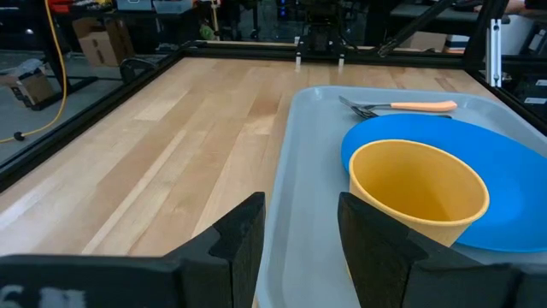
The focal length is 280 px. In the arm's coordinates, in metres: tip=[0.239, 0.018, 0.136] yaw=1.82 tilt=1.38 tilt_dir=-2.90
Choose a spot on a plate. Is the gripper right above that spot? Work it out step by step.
Plate: pixel (509, 230)
Going straight down, the gripper lands: below the picture
Offset right in the picture ≈ 0.213 m
Offset up in the picture ≈ 0.103 m
Picture right, in the arm's axes = (cos(yaw), sin(yaw)) = (cos(1.82), sin(1.82)) = (-0.247, 0.969)
Picture up, in the arm's axes = (-sin(yaw), cos(yaw)) = (-0.969, -0.247)
Move = offset right × picture right + offset up × picture up = 0.213 × (-0.247, 0.969) + 0.103 × (-0.969, -0.247) = (-0.152, 0.181) m
Target = tip + move = (0.239, 0.018) + (-0.152, 0.181) = (0.087, 0.199) m
Length of the move = √((-0.152)² + 0.181²) = 0.236 m
Lined up (within 0.02 m)? 0.236 ≥ 0.02, so no
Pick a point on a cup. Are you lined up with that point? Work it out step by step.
Cup: pixel (411, 179)
Going straight down, the gripper lands: below the picture
Offset right in the picture ≈ 0.093 m
Offset up in the picture ≈ 0.087 m
Picture right, in the arm's axes = (cos(yaw), sin(yaw)) = (cos(1.82), sin(1.82)) = (-0.247, 0.969)
Picture up, in the arm's axes = (-sin(yaw), cos(yaw)) = (-0.969, -0.247)
Move = offset right × picture right + offset up × picture up = 0.093 × (-0.247, 0.969) + 0.087 × (-0.969, -0.247) = (-0.107, 0.069) m
Target = tip + move = (0.239, 0.018) + (-0.107, 0.069) = (0.132, 0.087) m
Length of the move = √((-0.107)² + 0.069²) = 0.127 m
Lined up (within 0.02 m)? 0.127 ≥ 0.02, so no
